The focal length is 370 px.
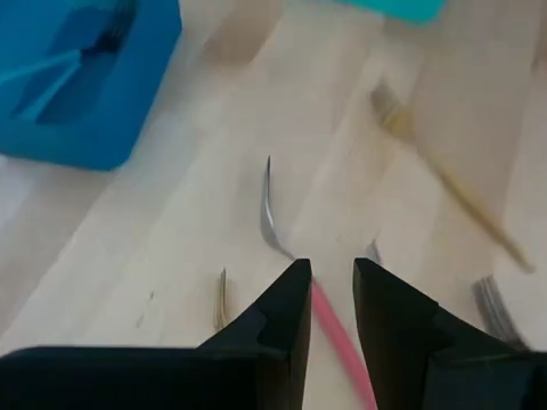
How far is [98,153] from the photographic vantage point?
0.864 ft

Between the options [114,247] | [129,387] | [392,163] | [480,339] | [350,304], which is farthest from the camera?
[392,163]

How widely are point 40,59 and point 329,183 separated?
275 mm

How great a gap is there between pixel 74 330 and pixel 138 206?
91 millimetres

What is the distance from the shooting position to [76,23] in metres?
0.352

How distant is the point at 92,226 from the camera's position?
0.890 ft

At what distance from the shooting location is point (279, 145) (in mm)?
295

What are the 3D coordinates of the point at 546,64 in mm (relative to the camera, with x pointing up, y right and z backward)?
(130, 253, -324)

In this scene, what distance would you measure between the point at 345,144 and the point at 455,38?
6.47 inches

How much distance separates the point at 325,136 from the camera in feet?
0.977

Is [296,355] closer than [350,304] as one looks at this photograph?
Yes

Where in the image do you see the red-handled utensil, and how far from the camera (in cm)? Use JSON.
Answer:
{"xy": [341, 344], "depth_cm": 22.1}

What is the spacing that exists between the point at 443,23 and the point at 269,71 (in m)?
0.179

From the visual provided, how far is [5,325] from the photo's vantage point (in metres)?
0.245

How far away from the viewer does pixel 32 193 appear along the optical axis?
11.18 inches

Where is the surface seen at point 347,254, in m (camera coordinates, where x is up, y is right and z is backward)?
(-0.035, 0.052, -0.257)

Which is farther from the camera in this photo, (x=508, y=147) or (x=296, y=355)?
(x=508, y=147)

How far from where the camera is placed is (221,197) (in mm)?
278
